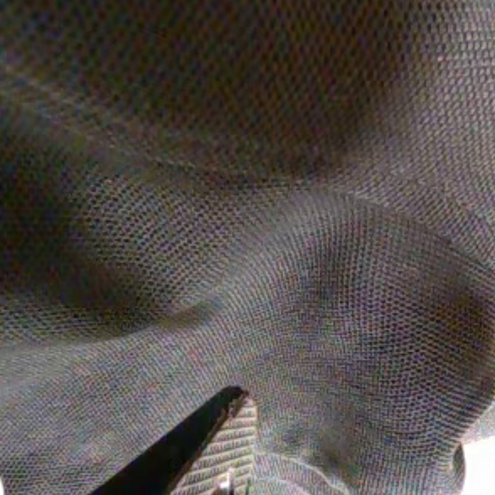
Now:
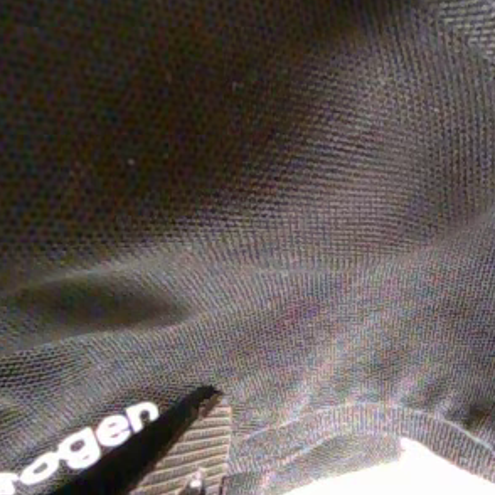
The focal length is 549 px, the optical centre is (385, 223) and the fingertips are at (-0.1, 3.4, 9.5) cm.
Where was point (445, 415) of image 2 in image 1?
[307, 460]
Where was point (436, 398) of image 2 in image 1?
[296, 444]
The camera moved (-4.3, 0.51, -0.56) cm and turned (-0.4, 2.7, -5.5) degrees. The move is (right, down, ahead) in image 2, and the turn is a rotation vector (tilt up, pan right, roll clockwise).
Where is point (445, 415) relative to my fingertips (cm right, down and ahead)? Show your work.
In image 1: (307, 460)
Lens distortion: small
Corrected for the turn = (307, 460) rotated by (0.4, -2.7, 5.5) degrees = (258, 448)
Disparity in x = 258 - 445 = -187 px
Pixels from centre = 258 - 385 = -127 px
Depth = (focal length * move right - pixels from centre * move ahead) / disparity = (549 * (-4.3) - (-127) * (-0.56)) / (-187) = (-2360.7 - 71.12) / (-187) = -2431.82 / (-187) = 13.0 cm
Right of the camera = (x - centre x) * depth / focal length = (445 - 385) * 13.0 / 549 = 1.4 cm
Down from the camera = (y - centre y) * depth / focal length = (415 - 223) * 13.0 / 549 = 4.5 cm
From the fingertips = (right, down, depth) - fingertips = (1.4, 4.5, 13.0) - (-0.1, 3.4, 9.5) = (1.5, 1.1, 3.5) cm
Between the fingers? no
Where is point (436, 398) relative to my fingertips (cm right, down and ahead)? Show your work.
In image 1: (296, 444)
Lens distortion: small
Corrected for the turn = (296, 444) rotated by (0.4, -2.7, 5.5) degrees = (249, 431)
Disparity in x = 249 - 436 = -187 px
Pixels from centre = 249 - 385 = -136 px
Depth = (focal length * move right - pixels from centre * move ahead) / disparity = (549 * (-4.3) - (-136) * (-0.56)) / (-187) = (-2360.7 - 76.16) / (-187) = -2436.86 / (-187) = 13.0 cm
Right of the camera = (x - centre x) * depth / focal length = (436 - 385) * 13.0 / 549 = 1.2 cm
Down from the camera = (y - centre y) * depth / focal length = (398 - 223) * 13.0 / 549 = 4.1 cm
From the fingertips = (right, down, depth) - fingertips = (1.2, 4.1, 13.0) - (-0.1, 3.4, 9.5) = (1.3, 0.7, 3.5) cm
Between the fingers? no
